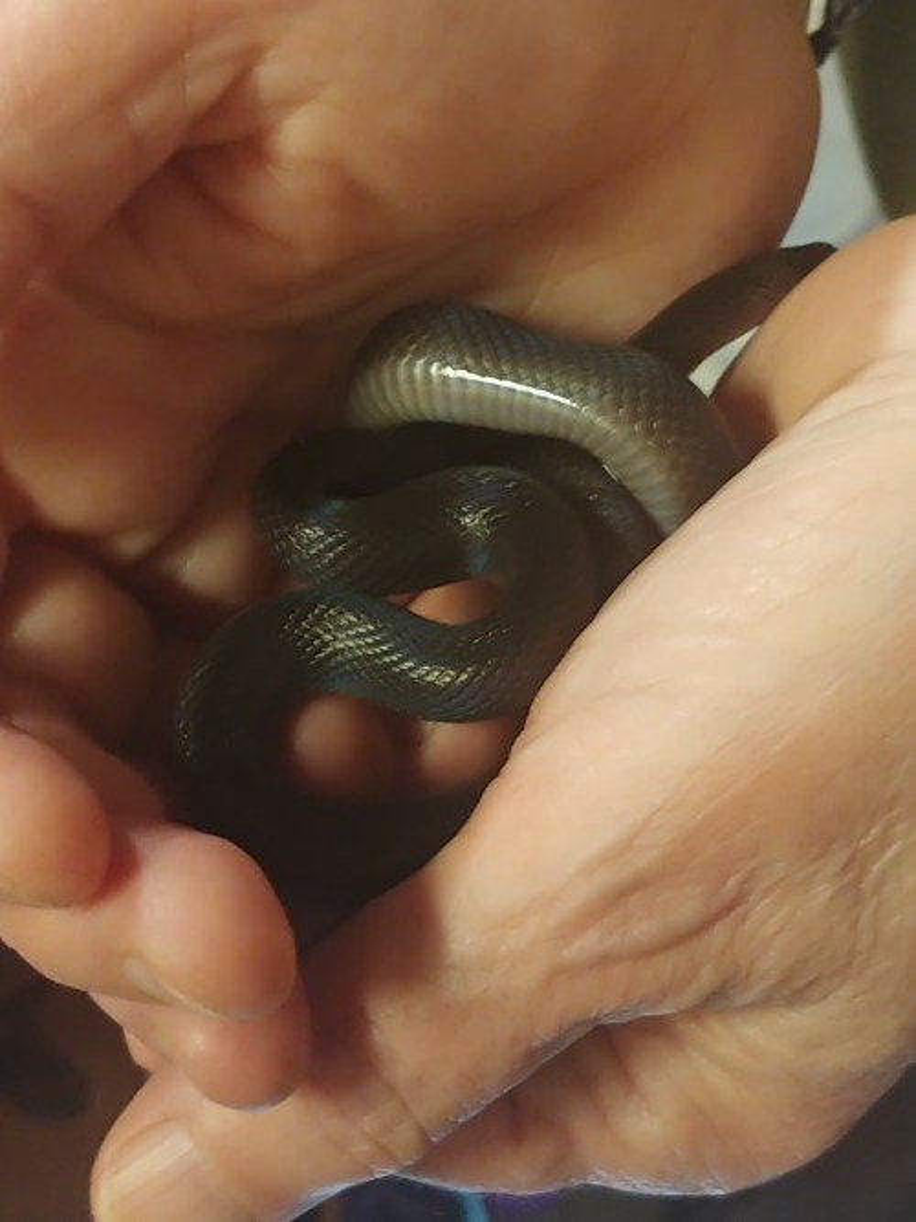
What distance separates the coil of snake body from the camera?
around 20.3 cm

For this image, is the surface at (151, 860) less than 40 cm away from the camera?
yes

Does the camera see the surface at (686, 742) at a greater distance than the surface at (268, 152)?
no

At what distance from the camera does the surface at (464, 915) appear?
around 16.6 cm

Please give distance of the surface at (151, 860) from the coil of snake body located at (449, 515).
around 6.1 cm

